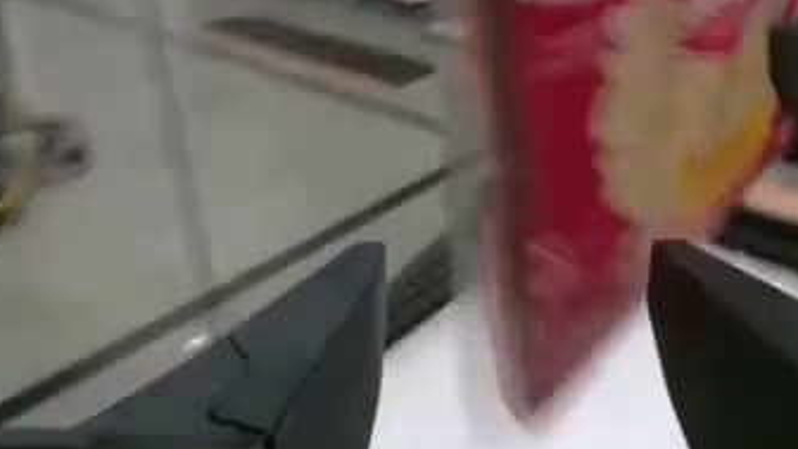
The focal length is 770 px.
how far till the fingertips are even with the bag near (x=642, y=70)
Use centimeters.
4.5 cm from the fingertips.
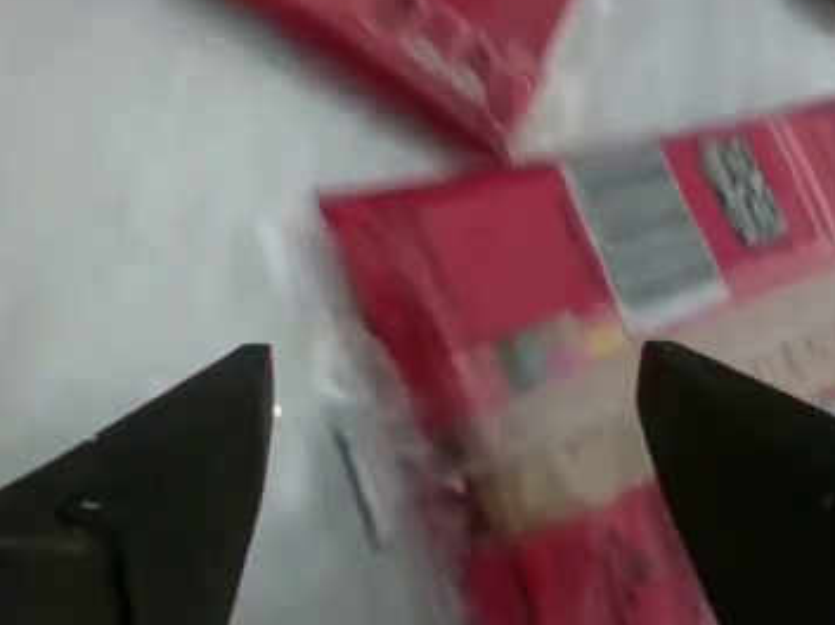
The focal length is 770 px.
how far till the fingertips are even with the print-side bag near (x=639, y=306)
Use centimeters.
3.6 cm from the fingertips.
